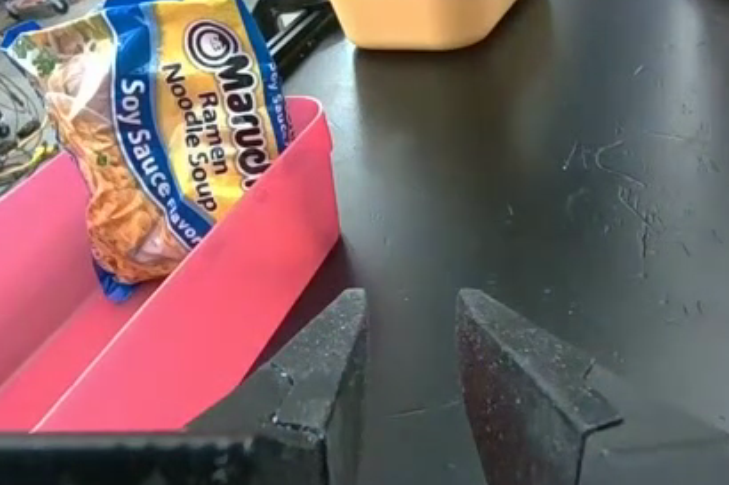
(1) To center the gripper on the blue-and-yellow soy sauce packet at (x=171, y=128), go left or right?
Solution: left
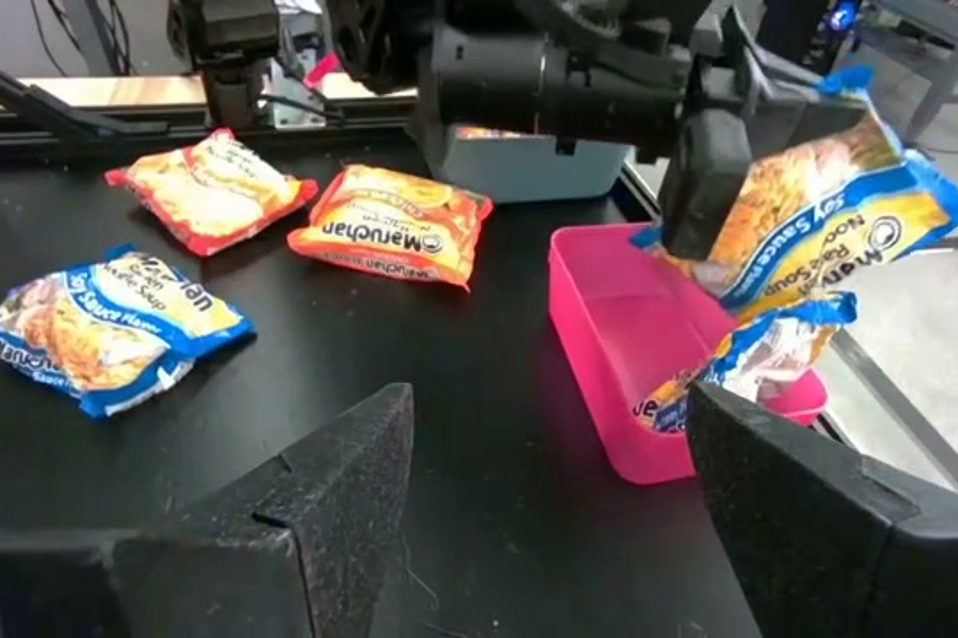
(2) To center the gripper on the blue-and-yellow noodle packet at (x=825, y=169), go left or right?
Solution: right
